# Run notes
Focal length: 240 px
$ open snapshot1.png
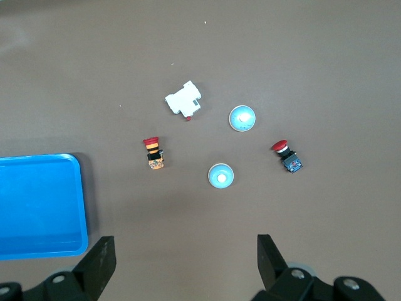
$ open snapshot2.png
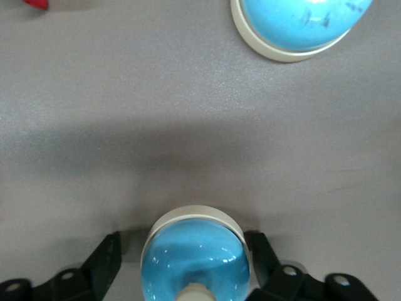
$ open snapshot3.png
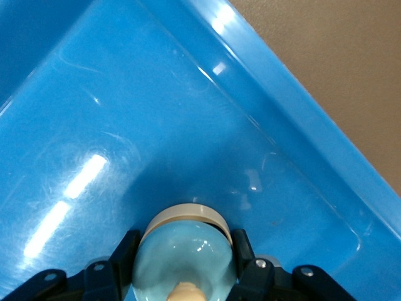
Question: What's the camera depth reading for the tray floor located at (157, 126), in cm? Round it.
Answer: about 14 centimeters

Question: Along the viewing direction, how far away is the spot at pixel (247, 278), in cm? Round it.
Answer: about 10 centimeters

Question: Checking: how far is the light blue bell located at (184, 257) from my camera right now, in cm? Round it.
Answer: about 12 centimeters

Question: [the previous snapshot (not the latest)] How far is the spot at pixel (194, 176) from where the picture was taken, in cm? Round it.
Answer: about 14 centimeters

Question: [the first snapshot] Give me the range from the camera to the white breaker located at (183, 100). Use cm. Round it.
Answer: about 57 centimeters

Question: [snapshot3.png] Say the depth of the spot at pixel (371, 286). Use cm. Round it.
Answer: about 14 centimeters

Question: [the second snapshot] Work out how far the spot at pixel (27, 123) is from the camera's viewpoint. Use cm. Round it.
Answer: about 13 centimeters

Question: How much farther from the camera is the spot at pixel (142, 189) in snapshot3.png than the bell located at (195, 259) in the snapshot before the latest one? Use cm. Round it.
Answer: 3 centimeters

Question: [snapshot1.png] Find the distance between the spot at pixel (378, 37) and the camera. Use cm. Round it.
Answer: about 58 centimeters

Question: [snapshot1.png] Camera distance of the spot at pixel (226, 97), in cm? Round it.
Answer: about 60 centimeters

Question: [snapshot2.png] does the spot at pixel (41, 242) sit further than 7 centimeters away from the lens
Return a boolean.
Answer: true

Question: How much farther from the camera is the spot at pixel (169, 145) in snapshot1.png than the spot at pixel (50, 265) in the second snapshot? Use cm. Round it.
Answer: 47 centimeters

